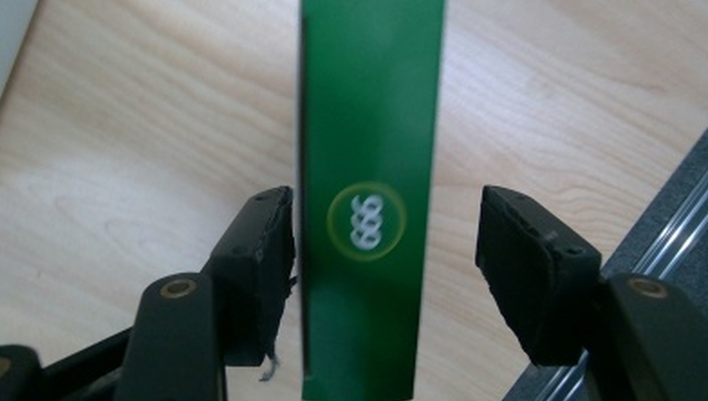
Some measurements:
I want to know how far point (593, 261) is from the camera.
68 millimetres or so.
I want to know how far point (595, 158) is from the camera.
226 millimetres or so.
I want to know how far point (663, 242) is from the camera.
955 millimetres or so.
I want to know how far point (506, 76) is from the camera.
213 millimetres or so.
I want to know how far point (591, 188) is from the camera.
231 millimetres or so.
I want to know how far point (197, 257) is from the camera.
231 millimetres or so.
